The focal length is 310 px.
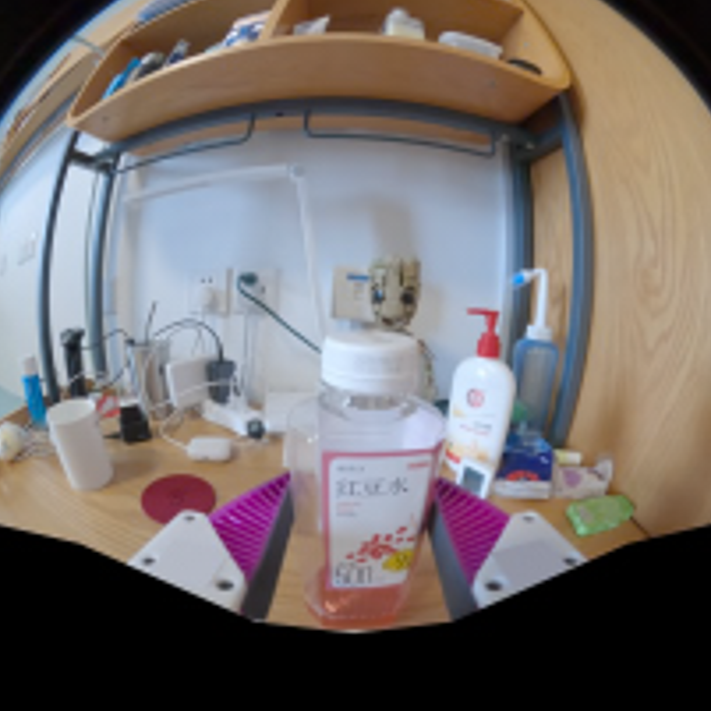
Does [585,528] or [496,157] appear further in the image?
[496,157]

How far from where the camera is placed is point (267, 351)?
0.532 m

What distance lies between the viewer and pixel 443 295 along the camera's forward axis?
521 mm

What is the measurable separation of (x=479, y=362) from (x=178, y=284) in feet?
1.702

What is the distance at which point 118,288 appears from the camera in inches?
19.52

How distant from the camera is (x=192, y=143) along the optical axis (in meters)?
0.432

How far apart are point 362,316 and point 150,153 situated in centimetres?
57.3

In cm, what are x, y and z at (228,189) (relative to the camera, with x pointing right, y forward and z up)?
(-23.1, 46.9, 30.2)

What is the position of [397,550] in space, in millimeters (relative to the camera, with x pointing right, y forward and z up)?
(19, 118, -87)

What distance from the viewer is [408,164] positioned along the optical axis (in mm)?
470

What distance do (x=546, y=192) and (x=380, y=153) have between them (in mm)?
299

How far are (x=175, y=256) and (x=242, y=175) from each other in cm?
21.9

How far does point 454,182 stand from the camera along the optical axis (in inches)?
18.79

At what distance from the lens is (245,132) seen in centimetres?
42.9

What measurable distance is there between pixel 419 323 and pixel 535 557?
1.578ft

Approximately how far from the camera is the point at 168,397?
1.387 feet

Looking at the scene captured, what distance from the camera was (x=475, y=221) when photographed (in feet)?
1.619

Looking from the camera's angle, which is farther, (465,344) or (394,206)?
(465,344)

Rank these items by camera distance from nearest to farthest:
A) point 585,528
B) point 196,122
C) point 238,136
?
point 585,528
point 196,122
point 238,136

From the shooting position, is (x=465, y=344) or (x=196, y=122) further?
(x=465, y=344)

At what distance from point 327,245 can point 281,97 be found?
0.886 ft

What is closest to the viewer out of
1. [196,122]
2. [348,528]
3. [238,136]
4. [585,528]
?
[348,528]

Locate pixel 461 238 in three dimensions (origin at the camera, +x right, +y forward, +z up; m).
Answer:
(0.189, 0.501, 0.207)
